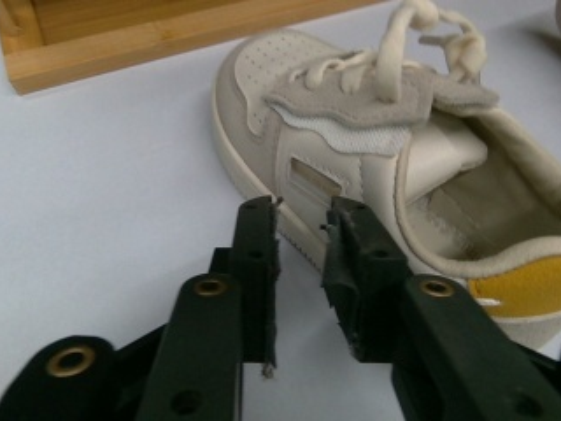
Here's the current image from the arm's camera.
| depth reading for the spot at (509,20) | 25.3 cm |
| camera range to the spot at (309,128) | 11.7 cm |
| direct distance the spot at (99,228)–the spot at (309,128) | 9.5 cm |
| depth at the spot at (416,385) | 7.0 cm |
| the spot at (158,169) camera depth | 16.9 cm |
